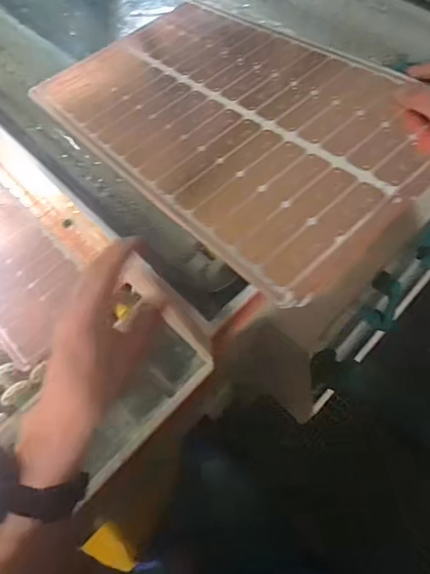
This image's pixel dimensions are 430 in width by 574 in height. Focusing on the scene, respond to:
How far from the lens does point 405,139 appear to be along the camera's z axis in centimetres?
41.0

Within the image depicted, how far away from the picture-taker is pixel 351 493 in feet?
4.494

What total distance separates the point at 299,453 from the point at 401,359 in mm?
478

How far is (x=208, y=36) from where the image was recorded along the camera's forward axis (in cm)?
56.4

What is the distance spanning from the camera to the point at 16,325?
59.0 centimetres

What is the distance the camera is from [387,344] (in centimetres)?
154.2

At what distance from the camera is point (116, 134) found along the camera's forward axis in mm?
483

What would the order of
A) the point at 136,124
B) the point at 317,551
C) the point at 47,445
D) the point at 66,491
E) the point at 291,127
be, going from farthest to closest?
the point at 317,551 → the point at 136,124 → the point at 291,127 → the point at 66,491 → the point at 47,445

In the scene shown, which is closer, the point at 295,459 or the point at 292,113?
the point at 292,113

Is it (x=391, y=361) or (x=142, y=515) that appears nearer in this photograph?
(x=142, y=515)

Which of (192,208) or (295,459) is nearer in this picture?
(192,208)

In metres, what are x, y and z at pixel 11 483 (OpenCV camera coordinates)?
(-0.155, 0.147, 0.326)

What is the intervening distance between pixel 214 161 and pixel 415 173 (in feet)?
0.634

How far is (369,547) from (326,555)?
0.126m

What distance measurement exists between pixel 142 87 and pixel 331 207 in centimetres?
31.5

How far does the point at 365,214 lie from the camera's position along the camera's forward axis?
1.217 ft

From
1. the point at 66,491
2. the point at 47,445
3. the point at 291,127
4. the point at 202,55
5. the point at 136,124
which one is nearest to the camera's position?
the point at 47,445

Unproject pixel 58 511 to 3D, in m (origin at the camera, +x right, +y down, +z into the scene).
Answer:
(-0.131, 0.183, 0.361)

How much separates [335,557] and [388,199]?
1.304 metres

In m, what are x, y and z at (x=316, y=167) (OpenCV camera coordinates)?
(0.099, -0.120, 0.406)

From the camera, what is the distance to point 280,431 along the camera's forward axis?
1.394 m

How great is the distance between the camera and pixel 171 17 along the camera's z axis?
1.961 ft

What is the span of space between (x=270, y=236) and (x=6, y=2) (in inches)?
27.90
